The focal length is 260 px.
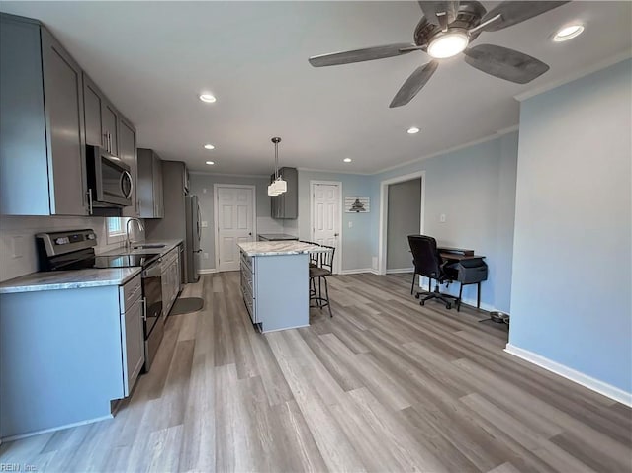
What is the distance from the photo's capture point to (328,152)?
4316 millimetres

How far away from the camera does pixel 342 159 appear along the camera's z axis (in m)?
4.82

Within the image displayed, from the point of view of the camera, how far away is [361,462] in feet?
4.50

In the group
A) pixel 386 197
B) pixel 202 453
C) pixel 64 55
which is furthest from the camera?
pixel 386 197

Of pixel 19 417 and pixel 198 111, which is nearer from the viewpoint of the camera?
pixel 19 417

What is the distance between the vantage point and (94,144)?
6.92 ft

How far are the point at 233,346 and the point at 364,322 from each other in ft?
5.10

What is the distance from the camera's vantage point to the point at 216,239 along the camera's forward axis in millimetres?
6230

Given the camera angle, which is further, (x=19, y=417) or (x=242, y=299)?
(x=242, y=299)

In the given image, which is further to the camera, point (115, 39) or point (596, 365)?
point (596, 365)

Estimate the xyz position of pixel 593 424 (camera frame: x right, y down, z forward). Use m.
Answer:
(1.75, 1.18, 1.65)

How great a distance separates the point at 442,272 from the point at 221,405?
10.4 feet

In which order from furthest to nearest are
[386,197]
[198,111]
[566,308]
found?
1. [386,197]
2. [198,111]
3. [566,308]

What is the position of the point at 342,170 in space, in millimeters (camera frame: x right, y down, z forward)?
(597, -1481, 5844)

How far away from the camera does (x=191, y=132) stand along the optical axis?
3.32 meters

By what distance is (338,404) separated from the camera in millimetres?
1812

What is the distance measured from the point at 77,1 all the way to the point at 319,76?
1421 mm

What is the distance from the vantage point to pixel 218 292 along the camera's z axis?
454cm

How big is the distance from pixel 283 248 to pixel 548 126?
2776 millimetres

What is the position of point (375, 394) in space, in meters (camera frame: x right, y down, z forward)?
(0.43, 1.16, 1.92)

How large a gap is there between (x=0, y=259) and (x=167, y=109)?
1812 mm

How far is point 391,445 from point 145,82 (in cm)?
309

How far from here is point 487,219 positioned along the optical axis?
3686 mm
